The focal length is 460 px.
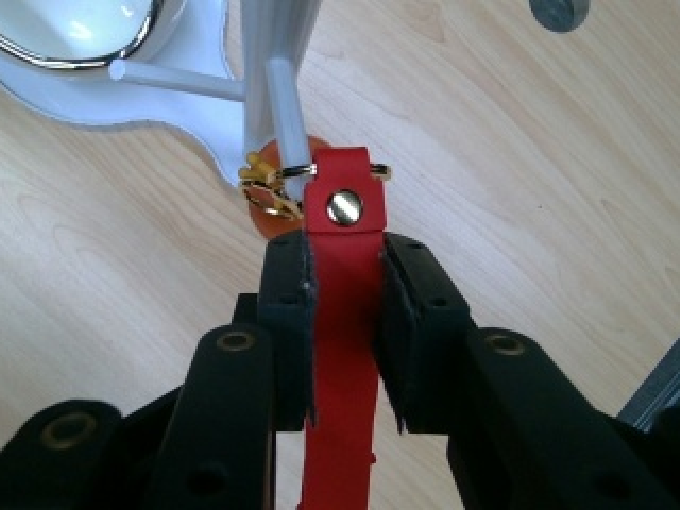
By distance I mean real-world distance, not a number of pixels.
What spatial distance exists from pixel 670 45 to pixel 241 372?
43.7cm

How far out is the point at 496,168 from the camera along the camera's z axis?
349mm

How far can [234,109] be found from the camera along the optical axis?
308 mm

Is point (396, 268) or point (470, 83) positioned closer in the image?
point (396, 268)

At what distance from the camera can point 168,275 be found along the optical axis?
0.308 meters

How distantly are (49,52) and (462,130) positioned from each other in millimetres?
282

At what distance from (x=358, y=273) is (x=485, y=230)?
27.6cm

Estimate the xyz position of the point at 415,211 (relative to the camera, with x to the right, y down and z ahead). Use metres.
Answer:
(0.054, -0.031, 0.339)

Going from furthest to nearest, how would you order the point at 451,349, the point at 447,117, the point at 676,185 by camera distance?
the point at 676,185 > the point at 447,117 > the point at 451,349

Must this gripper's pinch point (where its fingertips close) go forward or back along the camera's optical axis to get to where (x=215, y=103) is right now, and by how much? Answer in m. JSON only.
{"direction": "forward", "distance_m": 0.193}

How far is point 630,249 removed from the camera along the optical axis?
37.2 centimetres

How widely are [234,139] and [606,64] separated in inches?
11.09

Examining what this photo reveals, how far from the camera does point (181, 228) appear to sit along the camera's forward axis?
12.17 inches

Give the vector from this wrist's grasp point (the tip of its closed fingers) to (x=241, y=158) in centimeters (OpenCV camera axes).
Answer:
(-6.8, -7.2, 19.8)

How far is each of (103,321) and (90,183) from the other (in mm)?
94

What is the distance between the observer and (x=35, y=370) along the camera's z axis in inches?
11.52

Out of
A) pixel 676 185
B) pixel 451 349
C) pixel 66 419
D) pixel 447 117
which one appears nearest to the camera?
pixel 66 419

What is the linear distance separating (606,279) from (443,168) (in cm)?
15.6

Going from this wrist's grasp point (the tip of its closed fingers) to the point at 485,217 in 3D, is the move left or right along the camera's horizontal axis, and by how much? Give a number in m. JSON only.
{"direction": "right", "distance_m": 0.106}

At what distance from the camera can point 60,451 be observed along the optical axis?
0.051 m

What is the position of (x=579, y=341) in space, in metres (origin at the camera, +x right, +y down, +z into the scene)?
(0.183, 0.066, 0.368)

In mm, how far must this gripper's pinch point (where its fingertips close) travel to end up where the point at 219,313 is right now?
221

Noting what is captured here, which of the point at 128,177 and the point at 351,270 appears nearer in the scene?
the point at 351,270

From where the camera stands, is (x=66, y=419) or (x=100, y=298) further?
(x=100, y=298)

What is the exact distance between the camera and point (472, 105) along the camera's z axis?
0.342 m

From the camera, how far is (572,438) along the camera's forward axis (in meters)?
0.055

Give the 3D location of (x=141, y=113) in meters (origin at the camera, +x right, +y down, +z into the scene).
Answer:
(-0.130, -0.092, 0.292)
